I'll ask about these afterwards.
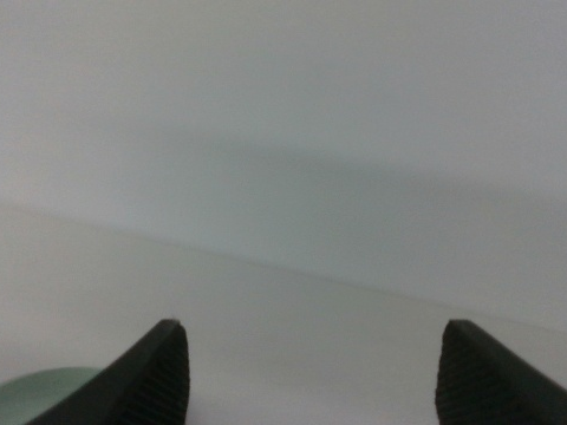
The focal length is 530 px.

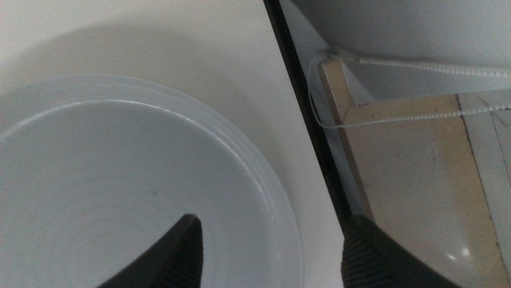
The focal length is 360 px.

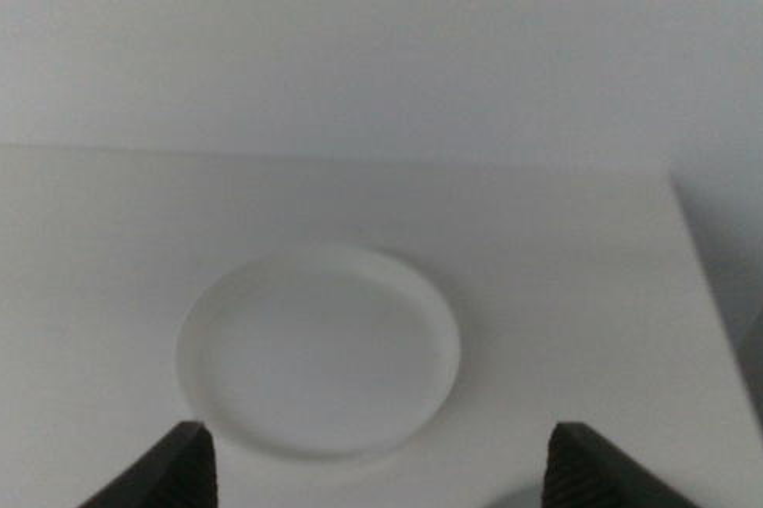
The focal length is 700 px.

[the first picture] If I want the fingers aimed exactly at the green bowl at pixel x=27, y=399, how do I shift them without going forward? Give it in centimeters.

23 to the left, then 24 down

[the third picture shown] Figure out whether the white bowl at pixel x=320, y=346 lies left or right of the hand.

left

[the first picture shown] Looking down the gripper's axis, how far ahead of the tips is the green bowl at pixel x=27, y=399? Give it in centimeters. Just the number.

28

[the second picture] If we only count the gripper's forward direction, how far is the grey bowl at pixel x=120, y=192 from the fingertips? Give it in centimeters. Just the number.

6

